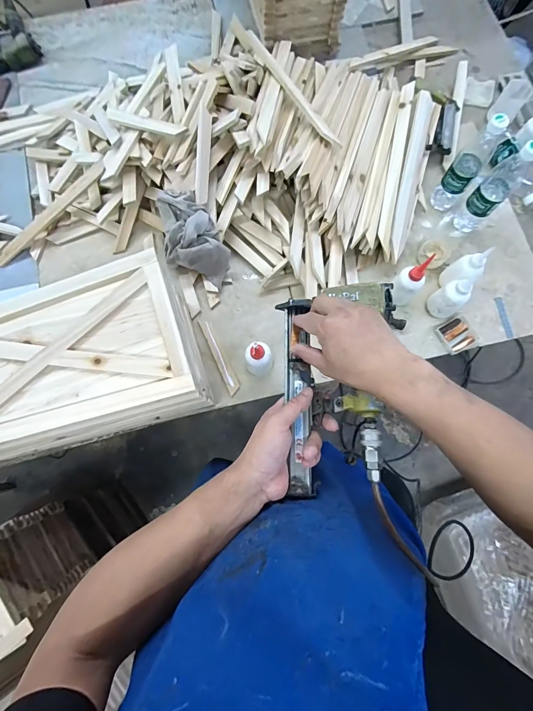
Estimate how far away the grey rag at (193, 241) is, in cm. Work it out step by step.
Edges: (160, 191), (219, 289)
Real span ≈ 26.0 cm
Span in pixels = √((219 − 160)² + (289 − 191)²) = 114 px
Focal length ≈ 330 px
Depth = focal length × real span ÷ span in pixels = 330 × 26.0 ÷ 114 = 75.3 cm
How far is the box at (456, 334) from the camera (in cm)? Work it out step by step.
Edges: (447, 320), (465, 350)
Real span ≈ 8.0 cm
Span in pixels = √((465 − 447)² + (350 − 320)²) = 35 px
Depth = focal length × real span ÷ span in pixels = 330 × 8.0 ÷ 35 = 75.4 cm
